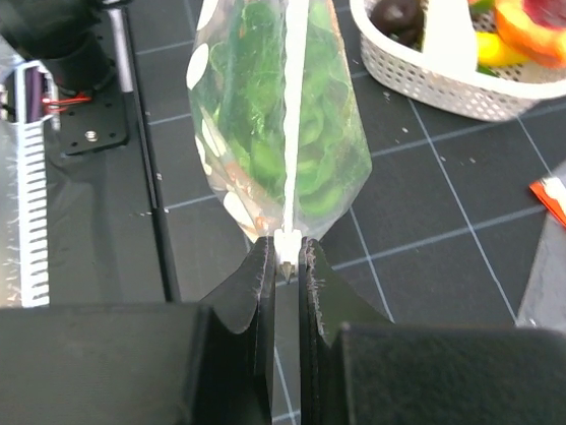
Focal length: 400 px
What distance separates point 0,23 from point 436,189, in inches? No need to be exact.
16 inches

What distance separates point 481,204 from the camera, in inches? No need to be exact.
15 inches

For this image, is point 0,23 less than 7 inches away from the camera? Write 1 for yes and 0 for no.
0

